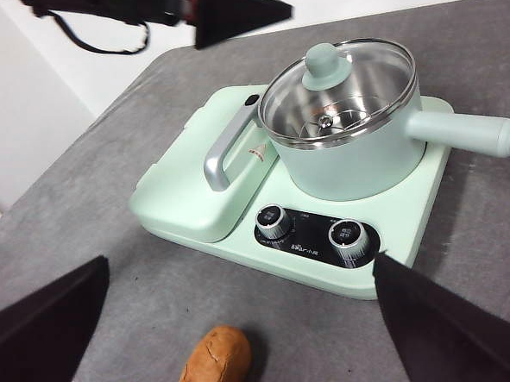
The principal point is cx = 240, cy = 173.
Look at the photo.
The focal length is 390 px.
Q1. Along the camera's axes (x right, y down, z forward), how many inches is the potato from the gripper's fingertips in x, in y, and in z? Make each value positive if it lies on that axis's positive side of the fingertips.
A1. (-0.7, 5.4, 9.1)

Q2. To reach the lid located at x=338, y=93, what x, y, z offset in inches should be added to the fingertip position? Axes are the camera's: x right, y down, z forward.
A2. (3.8, -4.3, 10.5)

